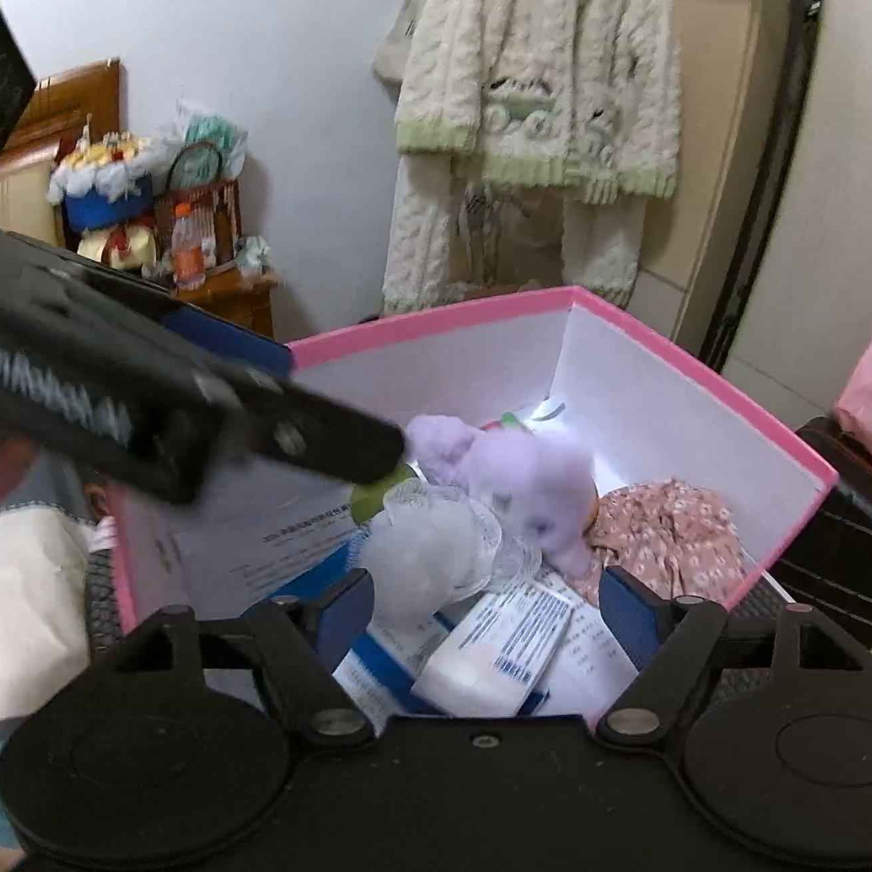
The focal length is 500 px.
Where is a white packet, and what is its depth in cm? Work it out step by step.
Location: (499, 648)
Opposite edges: (457, 624), (541, 677)
Size in the image = √((541 − 457)² + (677 − 624)²) = 99 px
True size ≈ 4.2 cm
Distance = focal length × true size ÷ size in the image = 500 × 4.2 ÷ 99 = 21.2 cm
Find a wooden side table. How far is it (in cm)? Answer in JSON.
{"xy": [231, 289], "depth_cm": 83.8}
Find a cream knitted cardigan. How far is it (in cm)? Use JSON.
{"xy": [539, 101], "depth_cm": 64.8}
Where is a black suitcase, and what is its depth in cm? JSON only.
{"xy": [854, 537], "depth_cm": 59.9}
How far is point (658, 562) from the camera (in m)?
0.23
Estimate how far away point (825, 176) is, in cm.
58.6
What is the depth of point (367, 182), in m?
1.20
